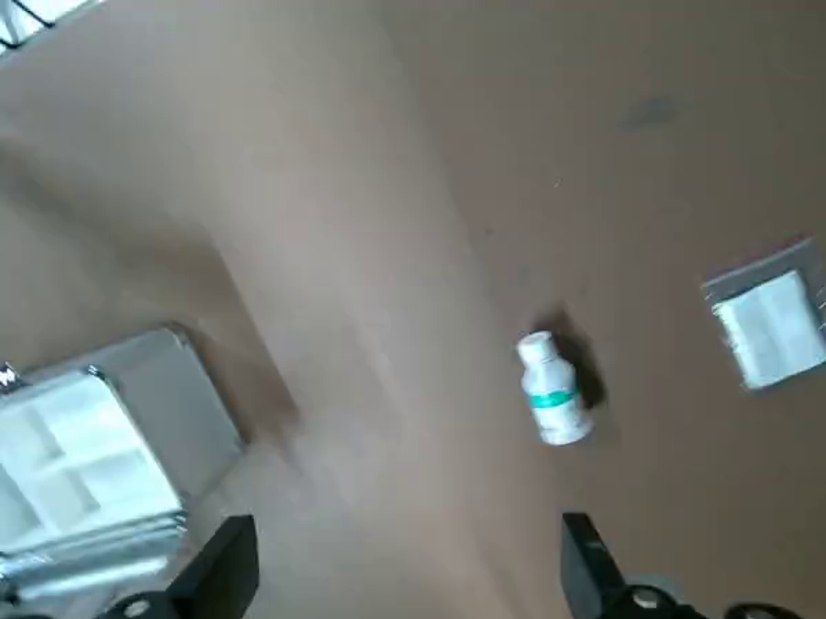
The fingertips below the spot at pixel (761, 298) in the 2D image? yes
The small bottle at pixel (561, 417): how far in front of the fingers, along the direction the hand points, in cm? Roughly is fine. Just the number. 32
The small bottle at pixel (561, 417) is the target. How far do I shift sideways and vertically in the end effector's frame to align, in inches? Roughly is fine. 4 right / 2 down
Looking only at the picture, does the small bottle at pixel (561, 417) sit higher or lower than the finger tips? higher
